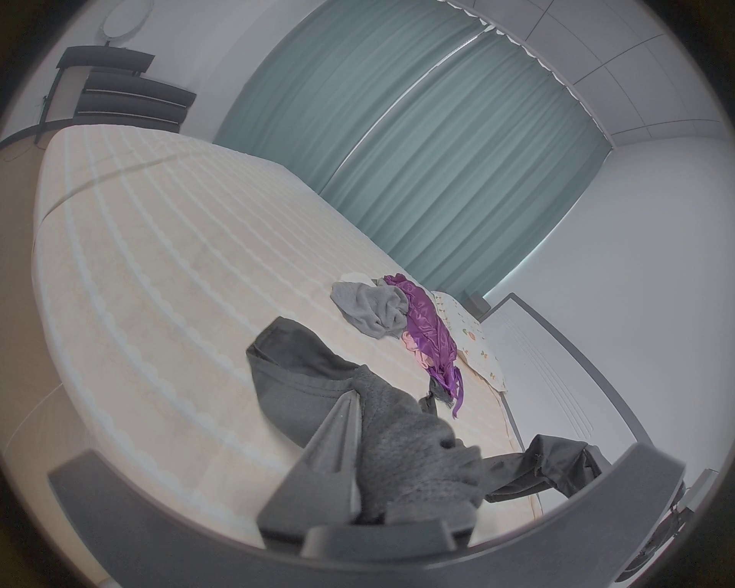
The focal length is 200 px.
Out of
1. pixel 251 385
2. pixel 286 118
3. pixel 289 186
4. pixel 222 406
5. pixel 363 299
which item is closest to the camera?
pixel 222 406

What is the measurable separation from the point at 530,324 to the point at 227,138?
10.546 feet

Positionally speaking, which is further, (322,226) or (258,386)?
(322,226)

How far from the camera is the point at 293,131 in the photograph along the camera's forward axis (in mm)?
1439

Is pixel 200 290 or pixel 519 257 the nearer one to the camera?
pixel 200 290

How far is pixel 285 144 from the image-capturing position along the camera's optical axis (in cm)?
149.7

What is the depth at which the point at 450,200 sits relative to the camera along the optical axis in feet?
4.718

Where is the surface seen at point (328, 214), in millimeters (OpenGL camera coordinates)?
(-222, 465, -1097)

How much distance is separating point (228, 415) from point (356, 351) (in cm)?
27.3

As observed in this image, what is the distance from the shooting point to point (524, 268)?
1385mm

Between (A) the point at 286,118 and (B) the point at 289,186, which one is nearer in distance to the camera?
(B) the point at 289,186

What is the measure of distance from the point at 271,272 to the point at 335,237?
0.503m

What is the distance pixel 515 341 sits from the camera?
38.64 inches

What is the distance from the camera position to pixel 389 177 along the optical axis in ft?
4.801

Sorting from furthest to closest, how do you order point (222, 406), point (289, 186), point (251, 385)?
point (289, 186)
point (251, 385)
point (222, 406)

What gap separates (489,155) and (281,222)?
5.451 ft

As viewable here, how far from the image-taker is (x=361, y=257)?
92.3 cm

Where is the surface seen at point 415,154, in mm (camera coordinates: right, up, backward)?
(385, 1109, -1357)

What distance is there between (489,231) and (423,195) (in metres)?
0.632

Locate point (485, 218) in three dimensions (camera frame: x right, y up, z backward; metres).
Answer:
(0.979, 0.630, -1.431)

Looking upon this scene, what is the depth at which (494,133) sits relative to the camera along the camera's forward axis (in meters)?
1.147

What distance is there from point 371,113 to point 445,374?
1891 millimetres

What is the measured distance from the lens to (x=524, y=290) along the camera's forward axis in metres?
1.228
